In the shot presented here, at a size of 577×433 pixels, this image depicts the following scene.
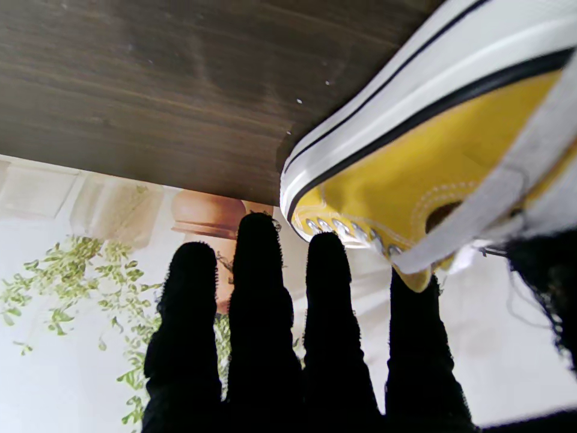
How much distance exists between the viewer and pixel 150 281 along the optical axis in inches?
12.19

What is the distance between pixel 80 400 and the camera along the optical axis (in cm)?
25.9

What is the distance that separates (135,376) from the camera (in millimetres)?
276

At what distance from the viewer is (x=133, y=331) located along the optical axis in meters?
0.29

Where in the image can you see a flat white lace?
[530,181]

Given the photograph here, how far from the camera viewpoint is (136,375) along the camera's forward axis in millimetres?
277
